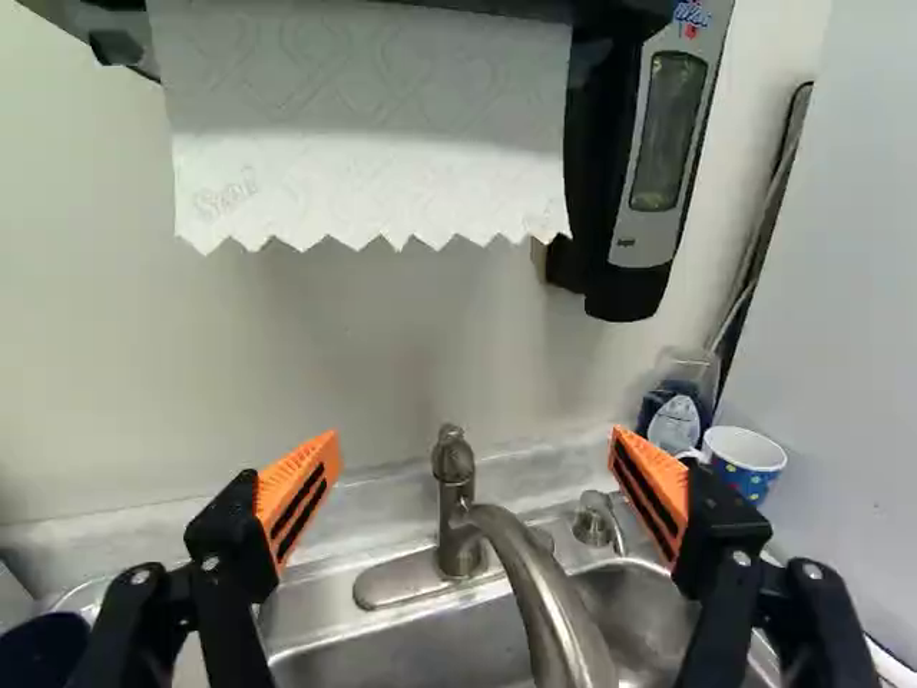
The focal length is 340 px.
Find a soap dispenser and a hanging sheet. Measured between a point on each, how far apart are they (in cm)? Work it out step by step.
Soap dispenser: pixel (659, 158), depth ~ 31.0 cm
Hanging sheet: pixel (364, 131), depth ~ 17.5 cm
Difference across the image ~ 23.5 cm
Depth difference = 31.0 - 17.5 = 13.5 cm
Distance = sqrt(difference across the image**2 + depth difference**2) = sqrt(23.5**2 + 13.5**2) = 27.1 cm
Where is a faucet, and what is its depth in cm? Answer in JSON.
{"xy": [536, 581], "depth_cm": 22.7}
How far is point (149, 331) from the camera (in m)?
0.345
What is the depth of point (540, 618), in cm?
21.5
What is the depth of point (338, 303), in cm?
38.3
